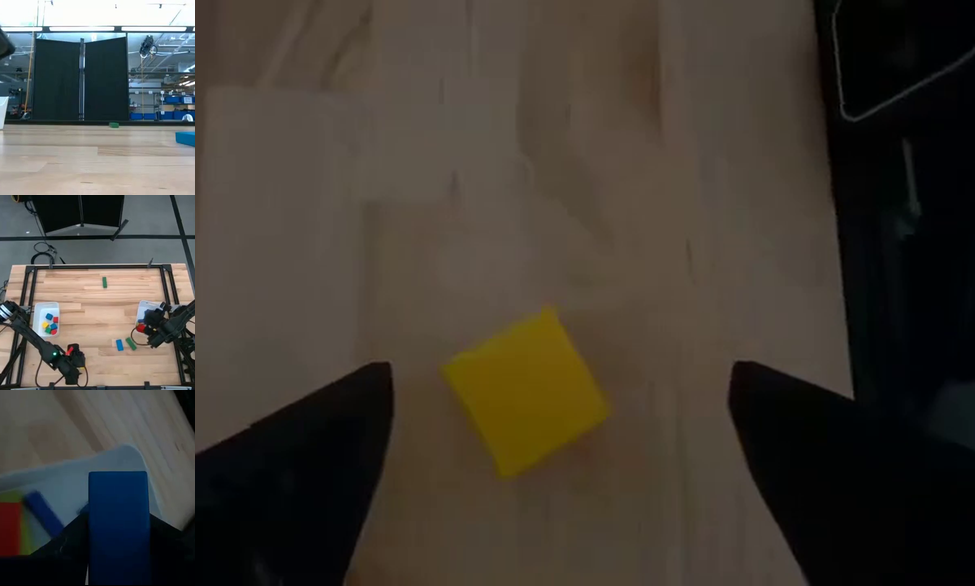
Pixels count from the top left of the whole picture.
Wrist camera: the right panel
Q: How much is the width of the yellow cube near (527, 391) in centimetres? Answer in JSON.
A: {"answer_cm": 3}
Q: Find the depth of the yellow cube near (527, 391). Measure in centimetres. Answer in JSON.
A: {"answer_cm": 13}
